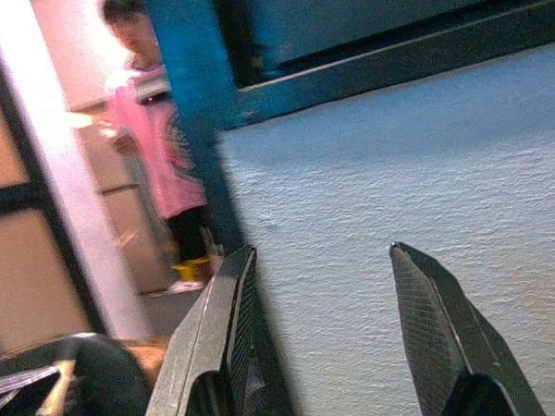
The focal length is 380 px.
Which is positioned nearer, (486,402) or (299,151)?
(486,402)

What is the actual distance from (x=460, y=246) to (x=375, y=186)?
7.0 centimetres

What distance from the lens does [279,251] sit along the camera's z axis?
0.919 feet

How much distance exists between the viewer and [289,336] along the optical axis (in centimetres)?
29.9

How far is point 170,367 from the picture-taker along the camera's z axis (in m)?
0.071

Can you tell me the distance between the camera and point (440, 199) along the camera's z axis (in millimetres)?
244

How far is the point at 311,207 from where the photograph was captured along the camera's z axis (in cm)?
26.6

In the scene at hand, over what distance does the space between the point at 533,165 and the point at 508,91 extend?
48 millimetres

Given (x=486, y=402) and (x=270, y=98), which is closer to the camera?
(x=486, y=402)

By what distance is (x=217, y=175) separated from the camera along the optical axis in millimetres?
276

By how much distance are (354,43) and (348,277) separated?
0.520ft

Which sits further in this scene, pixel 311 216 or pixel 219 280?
pixel 311 216

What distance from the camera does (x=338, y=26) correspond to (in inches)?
8.95

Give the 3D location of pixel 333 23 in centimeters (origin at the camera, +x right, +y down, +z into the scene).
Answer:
(3.4, -11.3, 22.7)

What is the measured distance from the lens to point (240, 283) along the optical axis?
0.086 m

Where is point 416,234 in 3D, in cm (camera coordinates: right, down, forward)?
(9.5, 1.8, 25.4)

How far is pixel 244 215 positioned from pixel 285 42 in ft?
0.402
